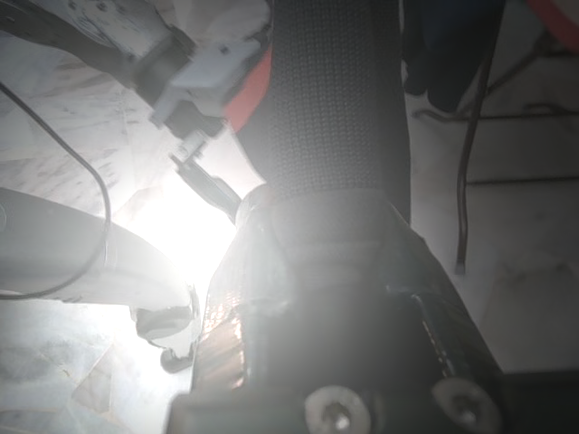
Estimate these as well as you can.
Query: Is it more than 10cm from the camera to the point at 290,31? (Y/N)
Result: N
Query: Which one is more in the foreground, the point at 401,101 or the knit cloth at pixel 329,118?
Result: the knit cloth at pixel 329,118
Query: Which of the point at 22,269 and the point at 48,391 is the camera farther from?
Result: the point at 48,391
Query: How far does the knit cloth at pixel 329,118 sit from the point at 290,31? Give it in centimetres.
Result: ~1.8cm
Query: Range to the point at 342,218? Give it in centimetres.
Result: ~6.2cm
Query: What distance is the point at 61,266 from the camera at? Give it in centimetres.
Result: ~31.9cm
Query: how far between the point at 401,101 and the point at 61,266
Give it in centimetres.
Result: ~32.8cm
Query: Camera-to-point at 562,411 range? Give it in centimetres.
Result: ~5.3cm
